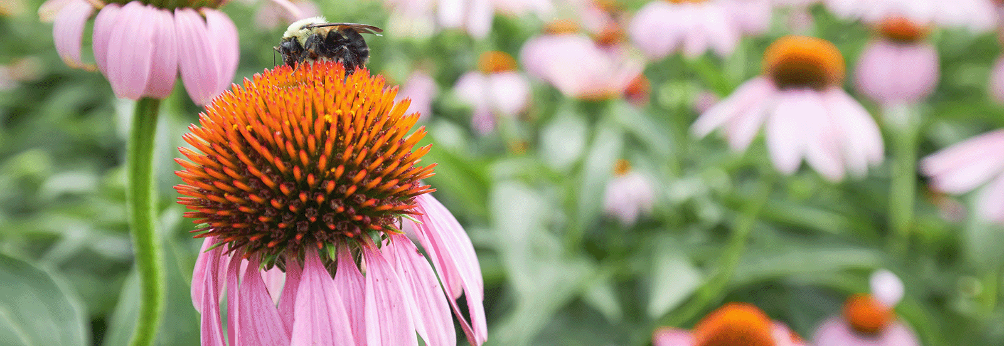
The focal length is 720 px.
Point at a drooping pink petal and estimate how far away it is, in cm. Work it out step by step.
Pixel: (197, 56)
Endpoints: (186, 7), (207, 103)
Size in pixels = sqrt((207 - 186)^2 + (103 - 7)^2) = 98 px
Real size ≈ 1.5 cm
Depth = focal length * real size / size in pixels = 720 * 1.5 / 98 = 11.0 cm
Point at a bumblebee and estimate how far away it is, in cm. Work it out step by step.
Pixel: (325, 42)
Endpoints: (273, 47), (379, 35)
Size in pixels = sqrt((379 - 273)^2 + (47 - 35)^2) = 107 px
Real size ≈ 1.7 cm
Depth = focal length * real size / size in pixels = 720 * 1.7 / 107 = 11.4 cm
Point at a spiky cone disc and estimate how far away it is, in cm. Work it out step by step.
Pixel: (301, 162)
Endpoints: (175, 188), (430, 145)
Size in pixels = sqrt((430 - 175)^2 + (188 - 145)^2) = 259 px
Real size ≈ 3.5 cm
Depth = focal length * real size / size in pixels = 720 * 3.5 / 259 = 9.7 cm
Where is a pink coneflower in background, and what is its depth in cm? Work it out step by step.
Pixel: (801, 113)
Endpoints: (736, 88), (883, 146)
Size in pixels = sqrt((883 - 736)^2 + (146 - 88)^2) = 158 px
Real size ≈ 5.8 cm
Depth = focal length * real size / size in pixels = 720 * 5.8 / 158 = 26.4 cm
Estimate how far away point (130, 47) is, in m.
0.102
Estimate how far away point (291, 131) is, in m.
0.097
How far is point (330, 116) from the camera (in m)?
0.097
